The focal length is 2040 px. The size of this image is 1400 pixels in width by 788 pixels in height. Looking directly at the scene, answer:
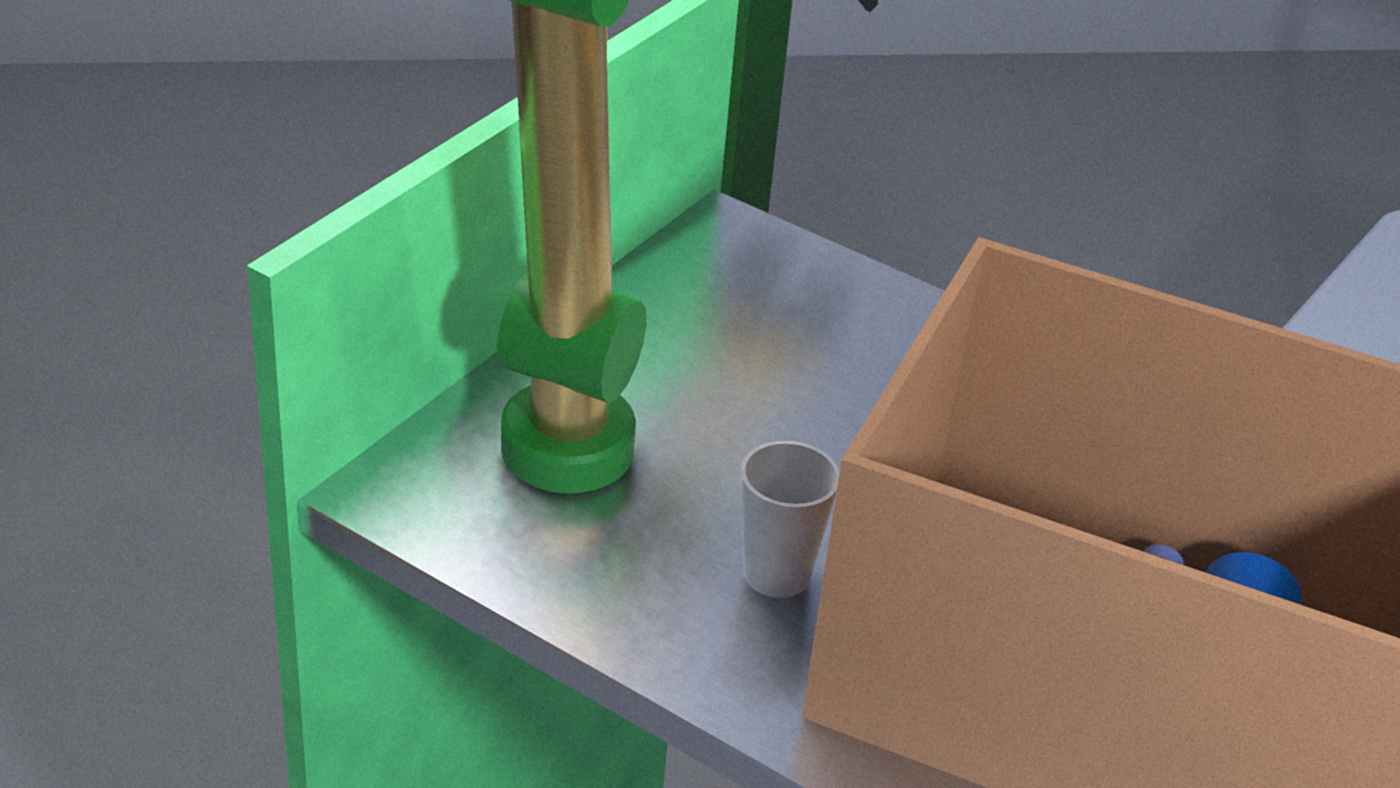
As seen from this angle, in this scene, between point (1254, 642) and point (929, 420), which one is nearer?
point (1254, 642)

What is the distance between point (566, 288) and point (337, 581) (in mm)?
326

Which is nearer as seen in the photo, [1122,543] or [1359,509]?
[1359,509]

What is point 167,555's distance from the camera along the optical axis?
2699mm

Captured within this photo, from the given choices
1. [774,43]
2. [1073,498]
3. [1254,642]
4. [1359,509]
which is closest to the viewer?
[1254,642]

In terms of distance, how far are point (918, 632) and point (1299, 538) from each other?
1.055ft

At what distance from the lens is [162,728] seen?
8.096 ft

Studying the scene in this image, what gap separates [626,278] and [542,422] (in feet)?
0.838

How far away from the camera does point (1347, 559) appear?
1379 mm

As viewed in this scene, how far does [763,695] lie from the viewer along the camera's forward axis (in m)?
1.325

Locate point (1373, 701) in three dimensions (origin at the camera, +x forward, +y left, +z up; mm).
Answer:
(1115, -369, -168)

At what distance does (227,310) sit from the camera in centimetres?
312.1

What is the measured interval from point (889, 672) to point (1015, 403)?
0.254 meters

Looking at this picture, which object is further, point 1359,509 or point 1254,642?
point 1359,509

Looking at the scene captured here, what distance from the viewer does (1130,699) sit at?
3.895ft

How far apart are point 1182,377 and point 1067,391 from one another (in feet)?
0.270

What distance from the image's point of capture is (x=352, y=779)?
1676 millimetres

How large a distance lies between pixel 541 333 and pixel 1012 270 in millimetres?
323

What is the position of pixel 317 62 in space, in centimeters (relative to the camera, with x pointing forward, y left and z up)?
(371.6, 69.8, 60.5)

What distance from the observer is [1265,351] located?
1.314 metres

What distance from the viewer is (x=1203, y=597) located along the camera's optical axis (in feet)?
3.684

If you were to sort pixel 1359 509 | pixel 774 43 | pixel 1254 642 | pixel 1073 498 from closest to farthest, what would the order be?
1. pixel 1254 642
2. pixel 1359 509
3. pixel 1073 498
4. pixel 774 43

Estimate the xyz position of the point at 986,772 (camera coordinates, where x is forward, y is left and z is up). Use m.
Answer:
(1.271, -0.179, -0.236)
